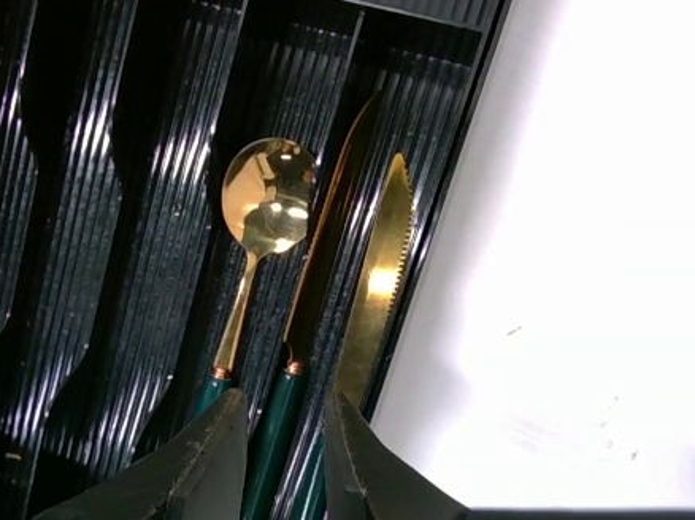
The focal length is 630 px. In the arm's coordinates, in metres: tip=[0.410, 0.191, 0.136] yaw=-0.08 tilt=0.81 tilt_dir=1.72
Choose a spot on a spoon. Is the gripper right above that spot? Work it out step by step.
Spoon: at (265, 205)
Where the gripper would land: (356, 350)
Offset right in the picture: about -0.032 m
Offset up in the picture: about 0.056 m
Picture right, in the arm's axes = (cos(yaw), sin(yaw)) = (cos(-0.08), sin(-0.08)) = (0.997, -0.080)
Picture up, in the arm's axes = (-sin(yaw), cos(yaw)) = (0.080, 0.997)
Move = offset right * picture right + offset up * picture up = -0.032 * (0.997, -0.080) + 0.056 * (0.080, 0.997) = (-0.027, 0.058) m
Goal = tip + move = (0.410, 0.191) + (-0.027, 0.058) = (0.383, 0.249) m
Length of the move = sqrt((-0.027)^2 + 0.058^2) = 0.064 m
Lined up (within 0.02 m)? 0.064 >= 0.02, so no
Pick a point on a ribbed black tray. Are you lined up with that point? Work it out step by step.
Ribbed black tray: at (26, 187)
Where the gripper would land: (356, 350)
Offset right in the picture: about -0.152 m
Offset up in the picture: about 0.069 m
Picture right, in the arm's axes = (cos(yaw), sin(yaw)) = (cos(-0.08), sin(-0.08)) = (0.997, -0.080)
Picture up, in the arm's axes = (-sin(yaw), cos(yaw)) = (0.080, 0.997)
Move = offset right * picture right + offset up * picture up = -0.152 * (0.997, -0.080) + 0.069 * (0.080, 0.997) = (-0.146, 0.081) m
Goal = tip + move = (0.410, 0.191) + (-0.146, 0.081) = (0.264, 0.272) m
Length of the move = sqrt((-0.146)^2 + 0.081^2) = 0.167 m
Lined up (within 0.02 m)? 0.167 >= 0.02, so no
